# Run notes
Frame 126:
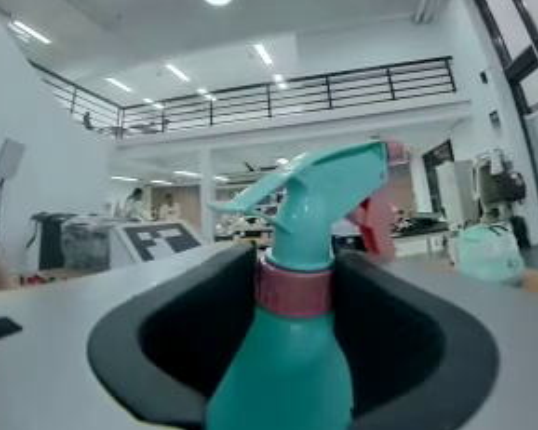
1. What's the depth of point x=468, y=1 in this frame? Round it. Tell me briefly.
Maybe 9 feet.
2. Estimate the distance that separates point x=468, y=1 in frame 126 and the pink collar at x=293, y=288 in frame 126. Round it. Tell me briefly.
Roughly 16 feet.
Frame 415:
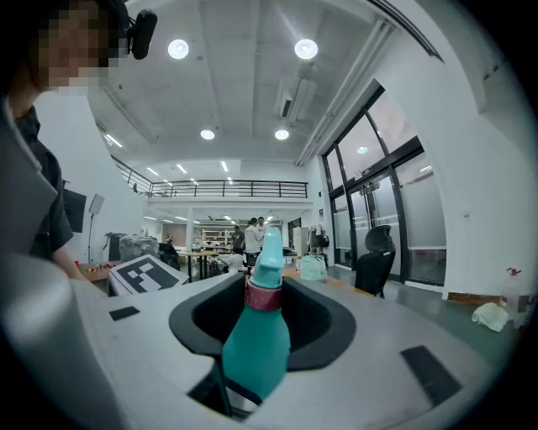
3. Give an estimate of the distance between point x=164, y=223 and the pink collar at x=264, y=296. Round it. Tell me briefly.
About 23 feet.
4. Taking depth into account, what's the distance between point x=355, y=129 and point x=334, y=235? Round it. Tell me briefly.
Around 11 feet, point to point.
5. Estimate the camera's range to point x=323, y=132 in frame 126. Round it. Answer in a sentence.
I'd say 14 feet.
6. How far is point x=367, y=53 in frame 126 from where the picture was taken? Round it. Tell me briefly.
Approximately 14 feet.
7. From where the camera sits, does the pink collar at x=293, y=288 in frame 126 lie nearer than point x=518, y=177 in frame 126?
yep
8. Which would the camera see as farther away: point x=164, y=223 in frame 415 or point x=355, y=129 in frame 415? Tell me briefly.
Point x=164, y=223 in frame 415.
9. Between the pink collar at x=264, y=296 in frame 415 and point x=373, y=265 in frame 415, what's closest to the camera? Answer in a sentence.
The pink collar at x=264, y=296 in frame 415 is nearer the lens.
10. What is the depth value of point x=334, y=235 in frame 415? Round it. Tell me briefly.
Looks like 13 feet.
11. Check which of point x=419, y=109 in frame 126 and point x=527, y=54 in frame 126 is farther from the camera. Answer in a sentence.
Point x=419, y=109 in frame 126 sits farther back.
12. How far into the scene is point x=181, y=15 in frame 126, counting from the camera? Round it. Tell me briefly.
Approximately 14 feet.
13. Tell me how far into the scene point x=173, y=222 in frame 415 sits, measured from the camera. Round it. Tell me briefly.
Roughly 17 feet.
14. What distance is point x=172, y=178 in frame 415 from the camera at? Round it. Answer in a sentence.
Its depth is about 17 feet.
